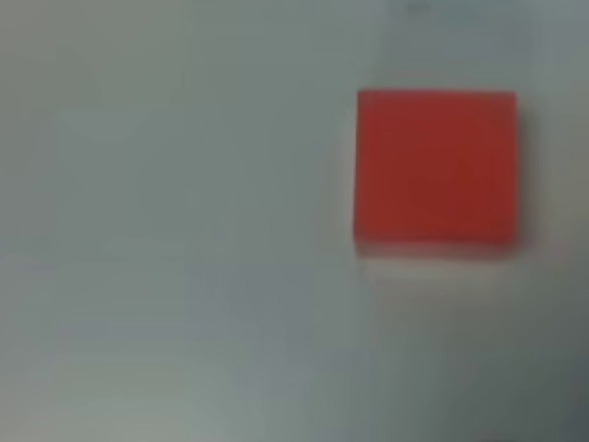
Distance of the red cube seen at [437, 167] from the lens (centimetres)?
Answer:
30.6 centimetres
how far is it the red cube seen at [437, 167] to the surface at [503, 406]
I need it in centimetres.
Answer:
7.4 centimetres
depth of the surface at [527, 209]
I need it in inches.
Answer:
13.5 inches
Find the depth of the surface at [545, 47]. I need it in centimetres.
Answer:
35.2 centimetres
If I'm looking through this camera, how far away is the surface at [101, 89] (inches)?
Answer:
14.0 inches
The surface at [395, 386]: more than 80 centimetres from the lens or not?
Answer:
Nope
